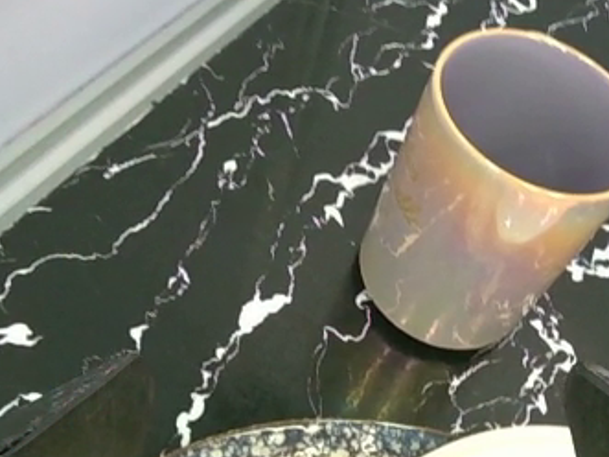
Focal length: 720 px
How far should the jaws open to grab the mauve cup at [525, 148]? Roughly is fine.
8 cm
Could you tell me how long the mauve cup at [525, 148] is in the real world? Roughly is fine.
14 cm
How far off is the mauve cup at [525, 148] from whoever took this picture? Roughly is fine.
32 cm
